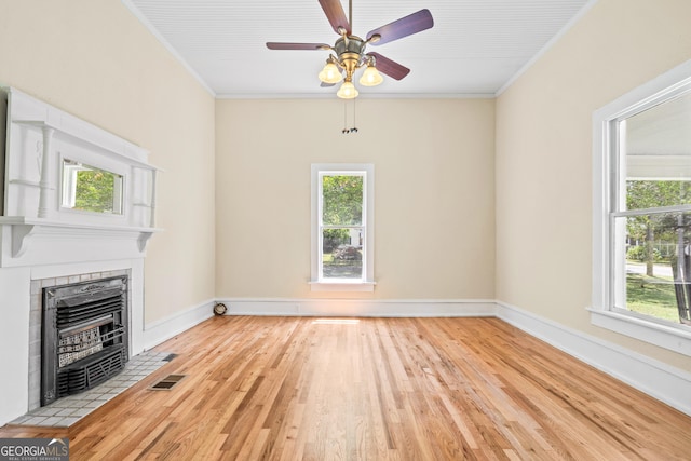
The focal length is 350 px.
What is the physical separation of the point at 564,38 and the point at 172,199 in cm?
451

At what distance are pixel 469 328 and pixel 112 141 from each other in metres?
4.31

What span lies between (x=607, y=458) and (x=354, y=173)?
163 inches

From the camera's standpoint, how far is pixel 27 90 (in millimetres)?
2225

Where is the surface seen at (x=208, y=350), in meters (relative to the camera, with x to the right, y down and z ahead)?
(-1.36, 1.20, 3.50)

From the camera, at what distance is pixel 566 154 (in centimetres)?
356

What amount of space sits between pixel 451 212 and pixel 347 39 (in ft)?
11.1

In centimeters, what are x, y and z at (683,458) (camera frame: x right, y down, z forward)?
(174, 117, 180)

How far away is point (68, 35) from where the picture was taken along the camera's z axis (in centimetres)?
255

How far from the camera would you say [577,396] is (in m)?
2.49

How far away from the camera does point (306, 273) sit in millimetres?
5152

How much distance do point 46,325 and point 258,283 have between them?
293 cm

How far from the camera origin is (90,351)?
2.67m

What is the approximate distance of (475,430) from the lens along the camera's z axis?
2047 mm

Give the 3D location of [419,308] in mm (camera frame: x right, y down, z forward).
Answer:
(1082, 1138, 5125)

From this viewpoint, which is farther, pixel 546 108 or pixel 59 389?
pixel 546 108

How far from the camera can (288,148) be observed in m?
5.18

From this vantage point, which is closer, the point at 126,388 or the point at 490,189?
the point at 126,388

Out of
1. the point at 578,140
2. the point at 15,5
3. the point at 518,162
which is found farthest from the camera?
the point at 518,162

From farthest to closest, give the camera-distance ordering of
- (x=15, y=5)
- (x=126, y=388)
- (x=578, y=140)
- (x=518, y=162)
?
(x=518, y=162) → (x=578, y=140) → (x=126, y=388) → (x=15, y=5)

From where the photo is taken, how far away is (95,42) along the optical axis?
2.82 metres

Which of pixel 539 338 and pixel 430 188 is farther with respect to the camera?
pixel 430 188

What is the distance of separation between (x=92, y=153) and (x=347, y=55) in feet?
6.82
